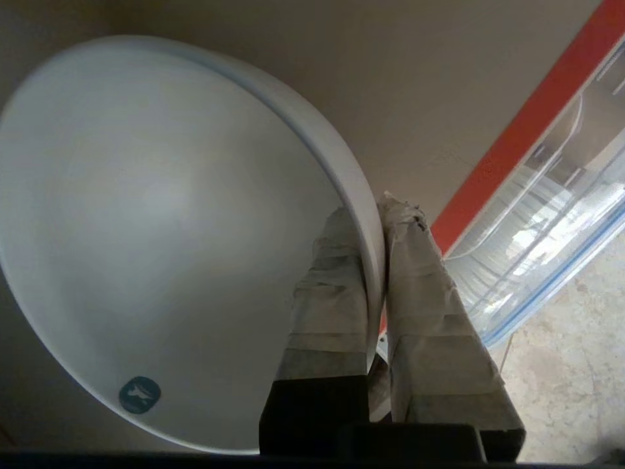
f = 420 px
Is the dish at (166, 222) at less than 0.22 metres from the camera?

yes

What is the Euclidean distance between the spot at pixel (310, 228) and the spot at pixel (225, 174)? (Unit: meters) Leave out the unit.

0.036

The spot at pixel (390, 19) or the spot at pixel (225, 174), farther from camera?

spot at pixel (225, 174)

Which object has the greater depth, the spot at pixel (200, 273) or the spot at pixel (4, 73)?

spot at pixel (4, 73)

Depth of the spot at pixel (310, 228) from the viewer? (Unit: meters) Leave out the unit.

0.153

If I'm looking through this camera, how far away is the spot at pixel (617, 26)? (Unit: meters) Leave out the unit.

0.104

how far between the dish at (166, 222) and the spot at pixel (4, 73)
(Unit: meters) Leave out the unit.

0.144

